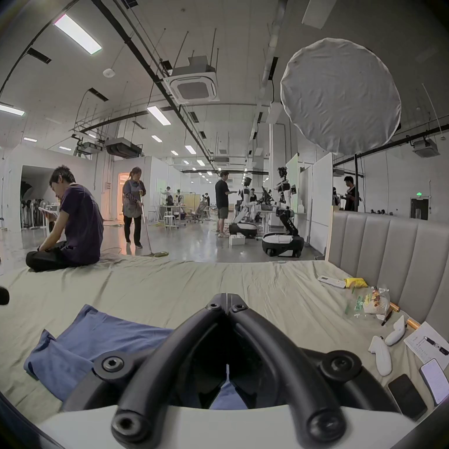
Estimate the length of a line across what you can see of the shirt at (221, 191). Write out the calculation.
True size: about 73.9 cm
Opposite edges: (221, 179), (223, 207)
Size in the image = sqrt((223 - 221)^2 + (207 - 179)^2) = 28 px
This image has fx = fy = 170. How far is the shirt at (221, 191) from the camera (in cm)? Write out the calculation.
Distance = focal length * true size / size in the image = 170 * 73.9 / 28 = 448.7 cm
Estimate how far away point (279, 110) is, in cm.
359.5
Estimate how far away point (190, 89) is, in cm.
262.1
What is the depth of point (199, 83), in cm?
246.0
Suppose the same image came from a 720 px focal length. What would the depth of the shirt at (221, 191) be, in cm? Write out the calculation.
Distance = focal length * true size / size in the image = 720 * 73.9 / 28 = 1900.3 cm
